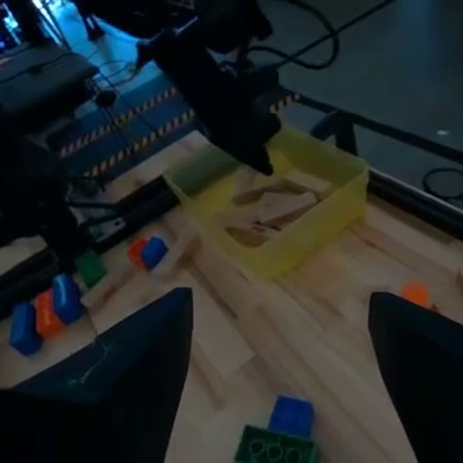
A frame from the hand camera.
### If a torch held at the camera lights two identical objects, which ends up lit more weakly, the blue brick located at (292,412) or the green brick located at (90,268)? Return JSON.
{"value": "the green brick"}

### If the blue brick located at (292,412) rolls and bumps the green brick located at (90,268), does the green brick located at (90,268) get pushed left or right as the camera sees it? Return JSON.
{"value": "left"}

### Answer true or false: the blue brick located at (292,412) is to the right of the green brick located at (90,268). Return JSON.
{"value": "true"}

### First claim: the blue brick located at (292,412) is not nearer the camera than the green brick located at (90,268). Second claim: the green brick located at (90,268) is not nearer the camera than the blue brick located at (292,412). Which is accurate, the second claim or the first claim? Return JSON.
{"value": "the second claim"}

